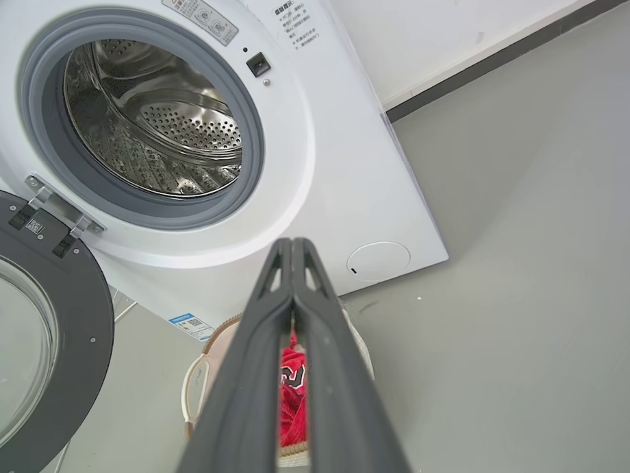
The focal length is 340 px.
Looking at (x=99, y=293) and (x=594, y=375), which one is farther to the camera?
(x=99, y=293)

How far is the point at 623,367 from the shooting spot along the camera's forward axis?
0.446 meters

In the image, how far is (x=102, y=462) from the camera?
800 millimetres

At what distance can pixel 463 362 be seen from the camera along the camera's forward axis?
1.790 feet

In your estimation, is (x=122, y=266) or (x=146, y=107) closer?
(x=122, y=266)

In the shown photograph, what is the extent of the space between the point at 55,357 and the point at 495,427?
65.3 cm

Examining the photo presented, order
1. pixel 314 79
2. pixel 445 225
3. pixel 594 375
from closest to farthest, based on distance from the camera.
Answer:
pixel 314 79 < pixel 594 375 < pixel 445 225

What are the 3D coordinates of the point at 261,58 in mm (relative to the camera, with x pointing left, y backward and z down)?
(65, -395, -213)

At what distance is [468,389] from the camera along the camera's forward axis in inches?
20.43

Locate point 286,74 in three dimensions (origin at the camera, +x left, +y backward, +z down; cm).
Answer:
(3.6, -40.7, -19.8)

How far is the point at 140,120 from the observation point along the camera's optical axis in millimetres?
828

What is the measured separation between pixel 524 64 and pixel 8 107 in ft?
3.745

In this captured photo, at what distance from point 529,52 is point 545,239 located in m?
0.640

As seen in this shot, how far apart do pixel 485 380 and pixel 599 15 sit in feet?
3.281

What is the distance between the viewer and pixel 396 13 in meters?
0.863

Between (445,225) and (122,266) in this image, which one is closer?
(122,266)

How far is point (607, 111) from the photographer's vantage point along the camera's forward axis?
699 mm

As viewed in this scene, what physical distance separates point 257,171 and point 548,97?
73.0 centimetres

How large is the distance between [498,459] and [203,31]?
0.642m

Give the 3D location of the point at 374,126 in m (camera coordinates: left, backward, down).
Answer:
(-0.076, -0.445, -0.144)

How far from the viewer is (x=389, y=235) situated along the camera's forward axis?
1.927ft

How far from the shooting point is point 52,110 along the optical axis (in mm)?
455

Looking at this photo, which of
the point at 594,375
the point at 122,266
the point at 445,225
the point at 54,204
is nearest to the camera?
the point at 594,375
